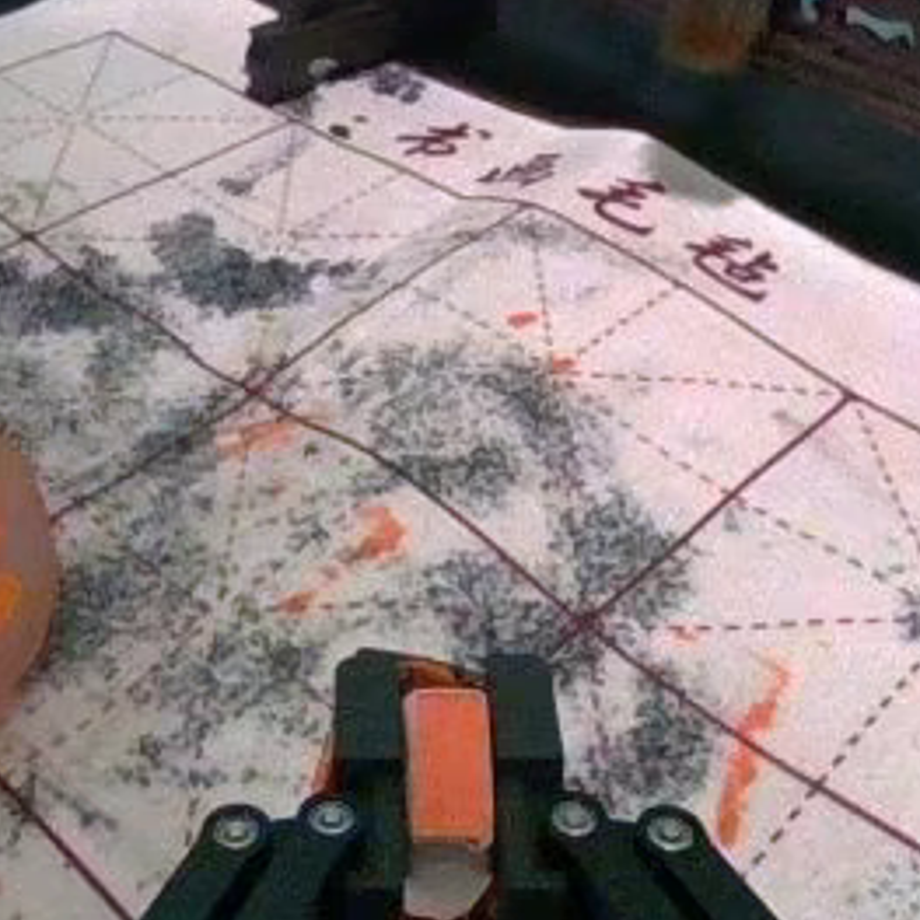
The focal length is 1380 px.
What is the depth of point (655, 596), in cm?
26.7
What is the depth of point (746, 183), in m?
0.39
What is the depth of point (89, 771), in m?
0.24
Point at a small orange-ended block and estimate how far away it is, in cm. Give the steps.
Position in the image: (449, 725)
Endpoints: (444, 686), (453, 843)
Apparent size = sqrt((453 - 444)**2 + (843 - 686)**2) = 157 px
Actual size ~ 1.6 cm
Depth = focal length * actual size / apparent size = 1380 * 1.6 / 157 = 14.1 cm
